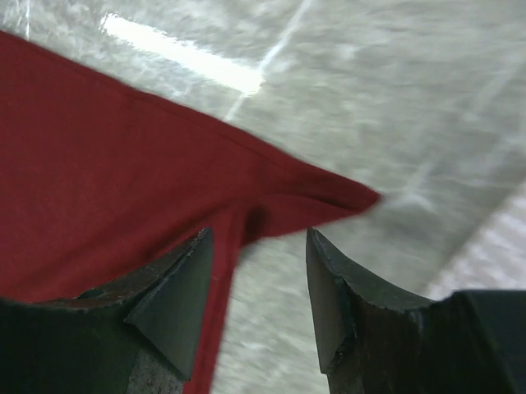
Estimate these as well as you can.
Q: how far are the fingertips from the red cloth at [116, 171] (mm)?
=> 135 mm
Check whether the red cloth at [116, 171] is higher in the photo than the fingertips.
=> Yes
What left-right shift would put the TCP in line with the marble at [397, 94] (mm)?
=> Right 79 mm
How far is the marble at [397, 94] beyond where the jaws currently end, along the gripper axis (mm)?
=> 84 mm
